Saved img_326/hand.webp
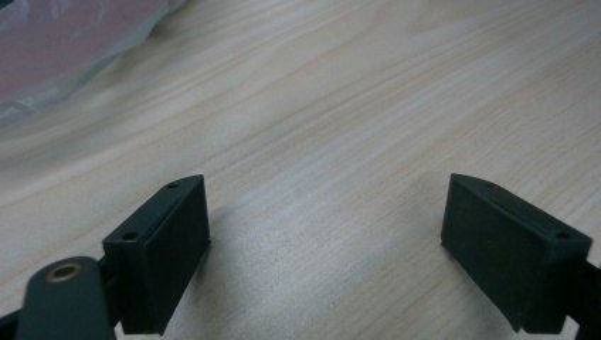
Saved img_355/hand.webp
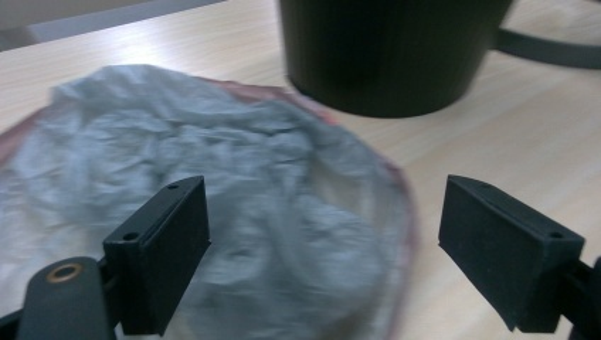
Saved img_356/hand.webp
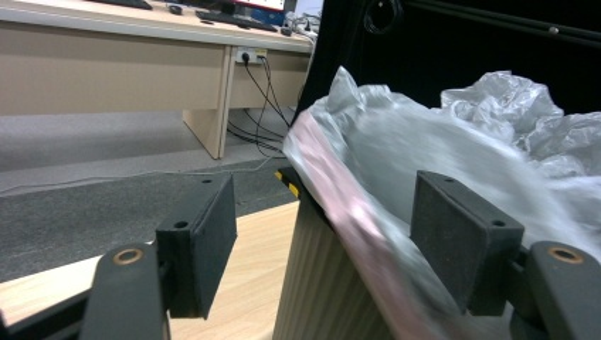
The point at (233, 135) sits 2177 millimeters from the camera.
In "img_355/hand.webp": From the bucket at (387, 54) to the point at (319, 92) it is 68 millimeters.
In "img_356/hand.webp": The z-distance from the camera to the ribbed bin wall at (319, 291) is 196 millimeters.
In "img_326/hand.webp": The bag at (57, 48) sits 155 millimeters from the camera.
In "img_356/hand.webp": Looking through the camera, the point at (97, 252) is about 1120 millimeters away.
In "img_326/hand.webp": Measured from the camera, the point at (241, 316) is 96 millimeters away.
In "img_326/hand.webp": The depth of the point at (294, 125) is 131 millimeters.
